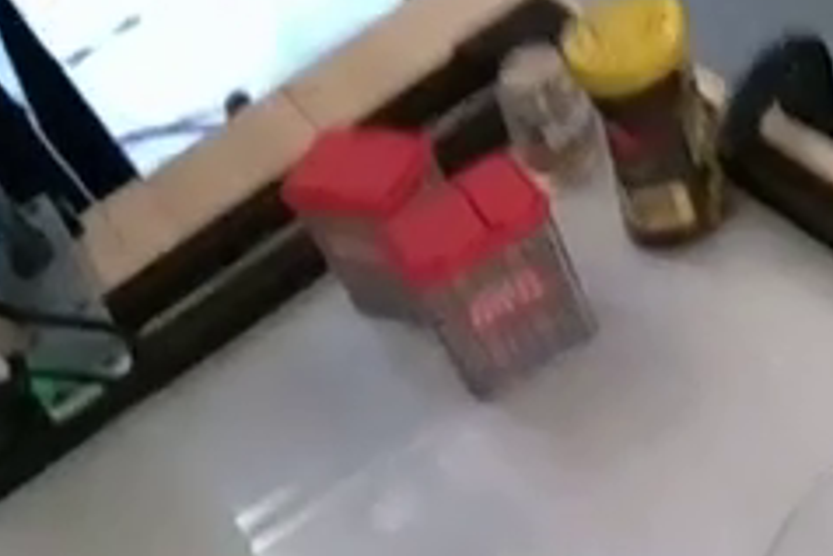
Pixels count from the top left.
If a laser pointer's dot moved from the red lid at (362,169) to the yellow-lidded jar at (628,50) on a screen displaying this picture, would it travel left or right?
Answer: Right
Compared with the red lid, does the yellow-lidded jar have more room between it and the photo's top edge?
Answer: No
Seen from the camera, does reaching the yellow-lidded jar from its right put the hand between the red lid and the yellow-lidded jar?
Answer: No
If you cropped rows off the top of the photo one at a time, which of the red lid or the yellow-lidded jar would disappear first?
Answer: The yellow-lidded jar
